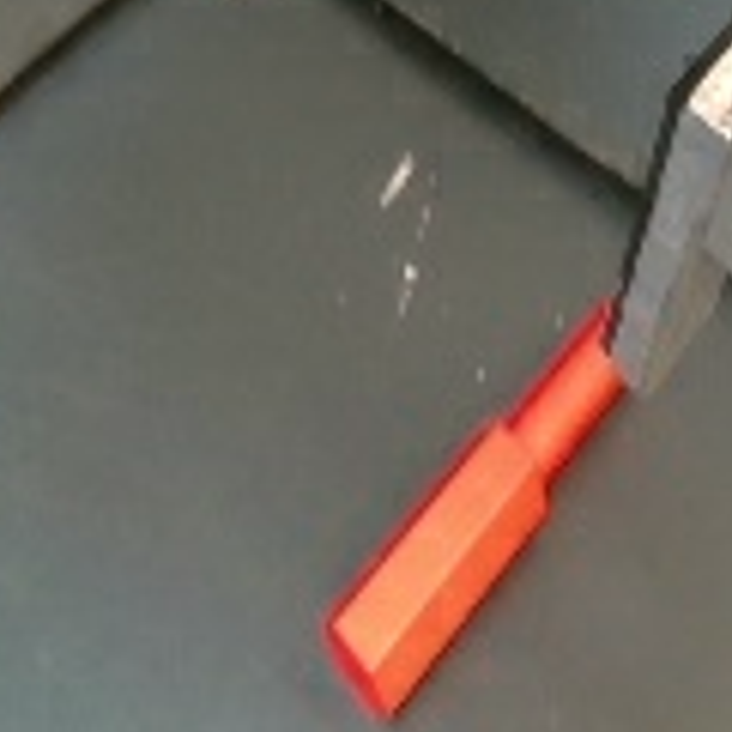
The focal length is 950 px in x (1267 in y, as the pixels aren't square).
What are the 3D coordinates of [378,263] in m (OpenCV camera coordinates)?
(0.004, -0.023, 0.278)

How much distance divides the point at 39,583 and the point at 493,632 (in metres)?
0.112

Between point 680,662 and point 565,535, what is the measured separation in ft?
0.114

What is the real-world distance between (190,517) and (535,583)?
88mm

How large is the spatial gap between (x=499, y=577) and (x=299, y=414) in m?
0.063

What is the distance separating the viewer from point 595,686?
0.726 feet

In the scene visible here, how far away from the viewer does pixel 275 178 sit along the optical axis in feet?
0.964

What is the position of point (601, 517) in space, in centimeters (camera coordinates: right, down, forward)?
(5.9, 2.8, 24.0)

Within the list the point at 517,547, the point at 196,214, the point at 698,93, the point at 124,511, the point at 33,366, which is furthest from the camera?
the point at 196,214

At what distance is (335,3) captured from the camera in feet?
1.078

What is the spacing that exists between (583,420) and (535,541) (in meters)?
0.026

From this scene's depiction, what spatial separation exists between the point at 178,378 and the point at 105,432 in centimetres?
2.2

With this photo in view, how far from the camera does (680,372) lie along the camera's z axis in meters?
0.257

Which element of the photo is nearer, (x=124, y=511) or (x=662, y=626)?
(x=662, y=626)

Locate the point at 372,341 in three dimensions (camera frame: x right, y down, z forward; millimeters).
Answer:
(2, -5, 266)

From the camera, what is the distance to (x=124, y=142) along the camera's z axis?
0.997 ft

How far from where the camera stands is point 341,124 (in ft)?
0.995

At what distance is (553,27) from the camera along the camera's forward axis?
0.287 m

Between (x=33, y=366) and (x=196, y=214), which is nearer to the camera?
(x=33, y=366)

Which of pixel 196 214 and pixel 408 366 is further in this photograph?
pixel 196 214

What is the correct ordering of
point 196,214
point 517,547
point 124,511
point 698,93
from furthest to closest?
point 196,214
point 124,511
point 517,547
point 698,93

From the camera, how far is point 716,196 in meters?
0.109

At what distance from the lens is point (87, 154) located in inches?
11.90
